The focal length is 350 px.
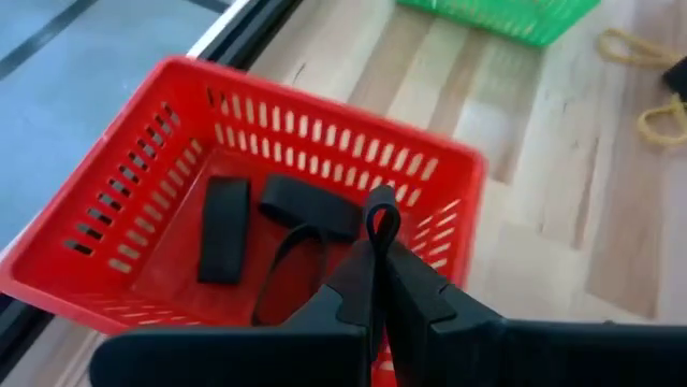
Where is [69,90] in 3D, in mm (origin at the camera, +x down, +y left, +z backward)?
(-388, 1014, -1261)

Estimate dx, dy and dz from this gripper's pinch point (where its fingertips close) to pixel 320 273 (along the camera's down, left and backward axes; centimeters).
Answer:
(1.8, 2.2, -5.8)

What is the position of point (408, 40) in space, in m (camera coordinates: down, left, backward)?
(-0.115, -0.046, -0.254)

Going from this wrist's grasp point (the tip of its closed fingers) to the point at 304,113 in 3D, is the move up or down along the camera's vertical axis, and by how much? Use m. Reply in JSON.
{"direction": "up", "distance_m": 0.057}

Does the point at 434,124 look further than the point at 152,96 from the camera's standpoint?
Yes

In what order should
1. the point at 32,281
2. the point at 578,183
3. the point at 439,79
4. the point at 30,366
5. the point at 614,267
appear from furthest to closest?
the point at 439,79
the point at 578,183
the point at 614,267
the point at 30,366
the point at 32,281

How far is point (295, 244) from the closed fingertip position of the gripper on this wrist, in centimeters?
7.2

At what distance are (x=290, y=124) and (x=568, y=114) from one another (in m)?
0.19

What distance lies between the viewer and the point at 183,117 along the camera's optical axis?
0.17 meters

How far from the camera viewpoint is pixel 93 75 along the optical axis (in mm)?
1297

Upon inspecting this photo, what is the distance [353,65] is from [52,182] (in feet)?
4.25

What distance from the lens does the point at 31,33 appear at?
136.0 cm

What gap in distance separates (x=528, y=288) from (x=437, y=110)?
0.12 metres

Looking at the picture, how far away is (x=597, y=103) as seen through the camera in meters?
0.24

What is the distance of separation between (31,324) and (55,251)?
56 millimetres

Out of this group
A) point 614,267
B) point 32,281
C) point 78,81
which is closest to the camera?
point 32,281

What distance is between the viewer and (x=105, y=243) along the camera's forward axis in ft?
0.49

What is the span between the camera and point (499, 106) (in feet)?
0.77

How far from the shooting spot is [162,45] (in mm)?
1381

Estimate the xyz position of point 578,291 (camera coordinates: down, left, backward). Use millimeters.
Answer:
(51, -125, -185)

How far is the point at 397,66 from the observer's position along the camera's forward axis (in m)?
0.24

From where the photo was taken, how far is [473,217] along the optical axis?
0.454 feet

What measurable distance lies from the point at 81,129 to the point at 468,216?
1.46 metres

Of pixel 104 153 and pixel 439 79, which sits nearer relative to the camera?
pixel 104 153

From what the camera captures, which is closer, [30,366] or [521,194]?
[30,366]

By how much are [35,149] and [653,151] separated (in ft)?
5.11

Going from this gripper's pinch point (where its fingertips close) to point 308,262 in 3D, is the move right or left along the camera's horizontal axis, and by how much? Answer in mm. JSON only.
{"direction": "left", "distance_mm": 28}
